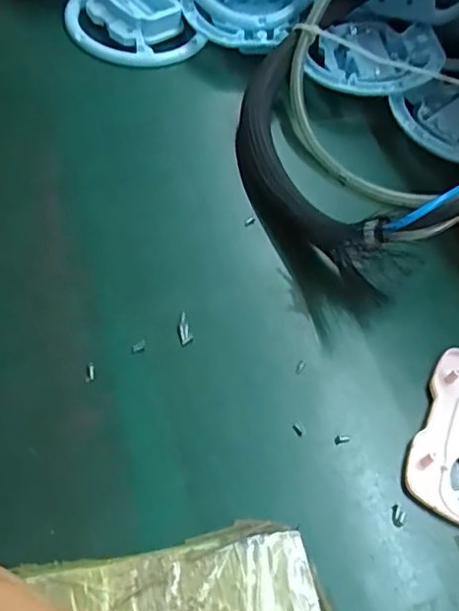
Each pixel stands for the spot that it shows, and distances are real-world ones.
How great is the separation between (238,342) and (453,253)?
14.1 cm

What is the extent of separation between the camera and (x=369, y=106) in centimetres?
42.3

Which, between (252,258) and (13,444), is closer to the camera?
(13,444)

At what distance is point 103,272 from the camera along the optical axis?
31.0 cm

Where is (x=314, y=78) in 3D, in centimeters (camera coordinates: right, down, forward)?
(5.8, -15.6, 41.0)

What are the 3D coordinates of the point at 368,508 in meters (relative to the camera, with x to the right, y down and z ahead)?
(0.062, 0.090, 0.264)

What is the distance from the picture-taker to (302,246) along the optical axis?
33.3 centimetres

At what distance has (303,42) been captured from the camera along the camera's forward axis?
404 millimetres

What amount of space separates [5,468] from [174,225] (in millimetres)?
158

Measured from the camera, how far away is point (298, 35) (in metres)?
0.403

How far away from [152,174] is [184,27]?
0.486ft

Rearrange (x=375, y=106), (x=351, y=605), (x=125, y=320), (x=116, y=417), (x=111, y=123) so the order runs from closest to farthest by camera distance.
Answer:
(x=351, y=605), (x=116, y=417), (x=125, y=320), (x=111, y=123), (x=375, y=106)

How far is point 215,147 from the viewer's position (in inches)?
14.97

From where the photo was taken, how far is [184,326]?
0.306 metres

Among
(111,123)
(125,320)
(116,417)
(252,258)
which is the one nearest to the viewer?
(116,417)

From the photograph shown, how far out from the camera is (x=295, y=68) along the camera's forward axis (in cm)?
40.5

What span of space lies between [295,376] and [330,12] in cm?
26.5

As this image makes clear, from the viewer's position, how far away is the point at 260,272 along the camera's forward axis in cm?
33.0

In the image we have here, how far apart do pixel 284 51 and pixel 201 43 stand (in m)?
0.075

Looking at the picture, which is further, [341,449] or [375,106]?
[375,106]

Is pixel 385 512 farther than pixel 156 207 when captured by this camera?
No

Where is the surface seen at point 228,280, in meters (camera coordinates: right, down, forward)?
(-0.001, -0.013, 0.322)

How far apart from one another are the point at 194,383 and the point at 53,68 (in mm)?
254
